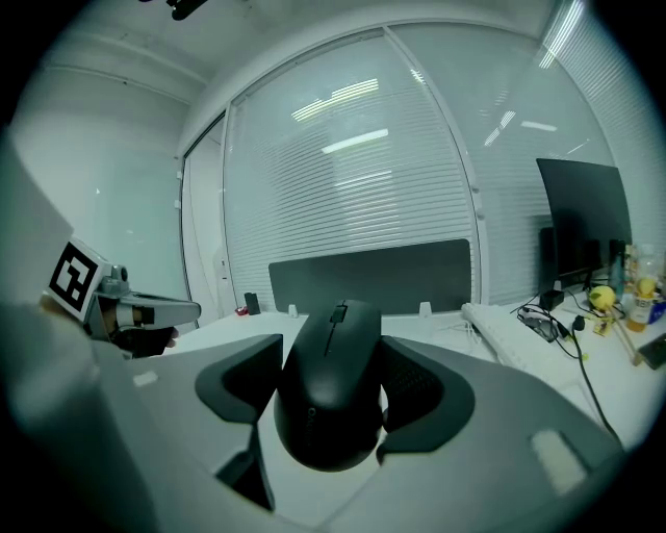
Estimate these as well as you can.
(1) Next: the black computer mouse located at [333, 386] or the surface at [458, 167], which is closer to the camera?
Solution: the black computer mouse located at [333, 386]
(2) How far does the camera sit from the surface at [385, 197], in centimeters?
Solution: 51.6 cm
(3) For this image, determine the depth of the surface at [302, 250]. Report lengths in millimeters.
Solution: 661 mm
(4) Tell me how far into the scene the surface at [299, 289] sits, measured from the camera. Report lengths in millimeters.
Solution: 651 mm
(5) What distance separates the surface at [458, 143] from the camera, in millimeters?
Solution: 390 mm
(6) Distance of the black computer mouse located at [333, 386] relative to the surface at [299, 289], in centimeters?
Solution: 60.0 cm
